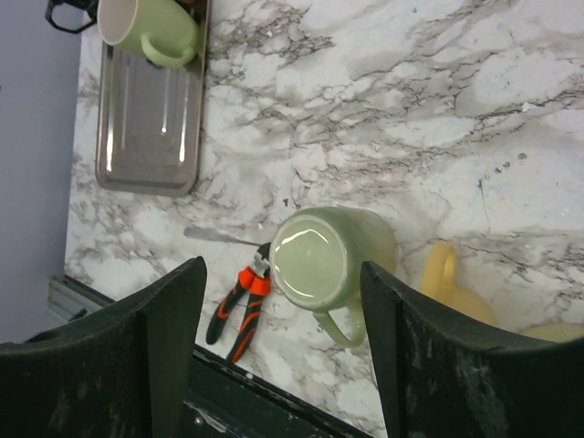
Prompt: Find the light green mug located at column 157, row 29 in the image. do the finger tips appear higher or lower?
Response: Lower.

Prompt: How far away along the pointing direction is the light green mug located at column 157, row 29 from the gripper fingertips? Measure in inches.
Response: 13.9 in.

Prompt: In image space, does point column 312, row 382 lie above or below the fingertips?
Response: Below.

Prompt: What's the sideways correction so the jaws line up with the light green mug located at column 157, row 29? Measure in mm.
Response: 151 mm to the left.

